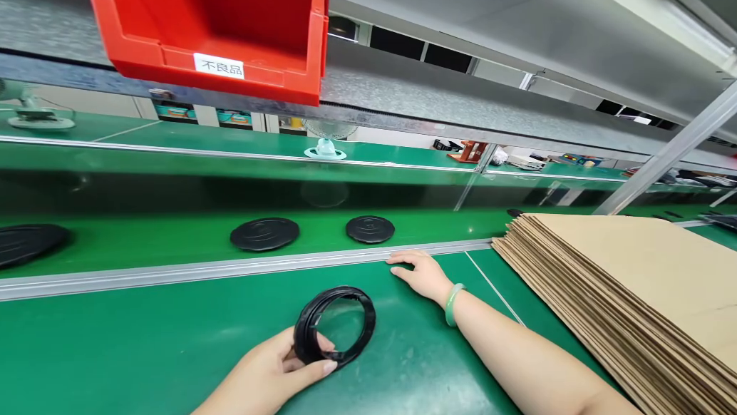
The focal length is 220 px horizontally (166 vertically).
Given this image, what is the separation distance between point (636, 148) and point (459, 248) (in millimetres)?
665

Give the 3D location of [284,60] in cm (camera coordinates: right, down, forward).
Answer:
(-11.9, -27.6, 32.1)

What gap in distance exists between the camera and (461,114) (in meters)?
0.371

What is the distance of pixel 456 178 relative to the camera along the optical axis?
139.7 cm

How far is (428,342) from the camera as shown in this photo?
35.3 centimetres

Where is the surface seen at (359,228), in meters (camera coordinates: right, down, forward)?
(-0.017, 0.065, 0.562)

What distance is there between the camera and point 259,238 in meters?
0.519

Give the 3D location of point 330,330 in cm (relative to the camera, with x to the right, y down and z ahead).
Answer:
(-5.2, 24.0, 37.7)

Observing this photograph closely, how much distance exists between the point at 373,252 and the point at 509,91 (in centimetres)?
64.7

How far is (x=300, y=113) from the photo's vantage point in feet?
0.908

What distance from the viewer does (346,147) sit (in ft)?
9.275

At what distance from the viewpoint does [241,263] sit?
18.44 inches

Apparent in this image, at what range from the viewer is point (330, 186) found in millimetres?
1111

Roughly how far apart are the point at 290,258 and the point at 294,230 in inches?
3.32

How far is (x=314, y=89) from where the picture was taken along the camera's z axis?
0.773 ft
